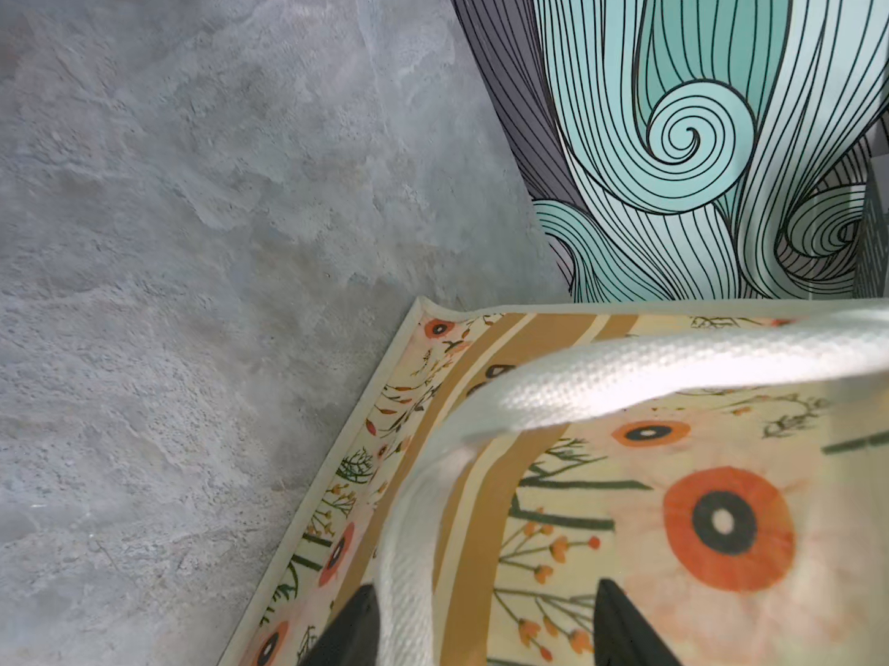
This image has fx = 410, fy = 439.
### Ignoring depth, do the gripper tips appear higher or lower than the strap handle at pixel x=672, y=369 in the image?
lower

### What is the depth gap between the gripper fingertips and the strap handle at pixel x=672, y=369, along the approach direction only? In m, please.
about 0.019 metres

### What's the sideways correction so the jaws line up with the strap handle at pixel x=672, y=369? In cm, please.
right by 4.2 centimetres

